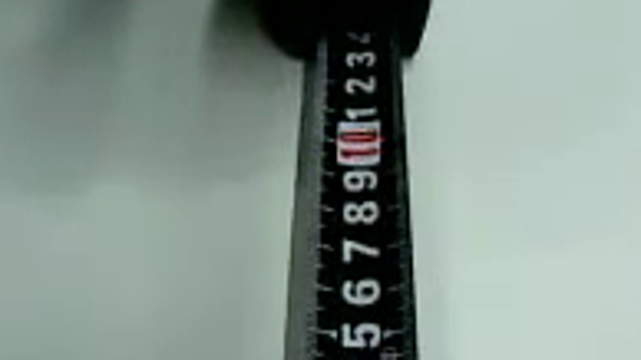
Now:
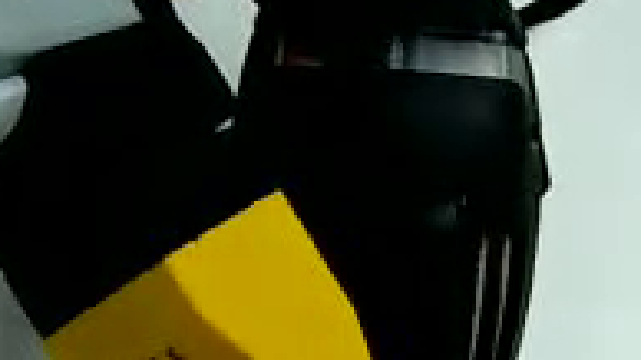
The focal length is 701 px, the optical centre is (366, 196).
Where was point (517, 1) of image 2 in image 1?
out of view
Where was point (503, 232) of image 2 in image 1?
out of view
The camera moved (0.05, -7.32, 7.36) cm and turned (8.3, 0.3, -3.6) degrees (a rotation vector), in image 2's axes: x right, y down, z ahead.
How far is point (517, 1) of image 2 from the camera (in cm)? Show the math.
In image 1: out of view, so can't triangulate
Depth by eye ≈ 27.0 cm
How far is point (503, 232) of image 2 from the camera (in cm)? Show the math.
In image 1: out of view, so can't triangulate
Depth by eye ≈ 8.5 cm
